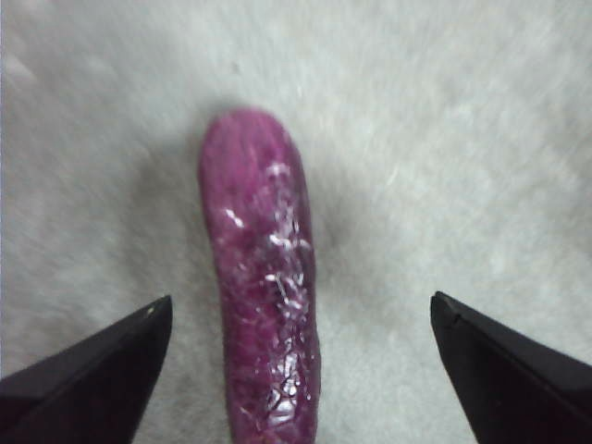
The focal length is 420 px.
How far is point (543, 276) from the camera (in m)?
0.19
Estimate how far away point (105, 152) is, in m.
0.18
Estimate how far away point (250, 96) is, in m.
0.19
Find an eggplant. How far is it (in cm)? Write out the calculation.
Position in the image: (268, 297)
Edge pixels: (218, 283), (315, 271)
Span in the image = sqrt((315 - 218)**2 + (283 - 271)**2) = 98 px
True span ~ 3.5 cm
Distance from the camera = focal length * true span / span in the image = 420 * 3.5 / 98 = 15.0 cm
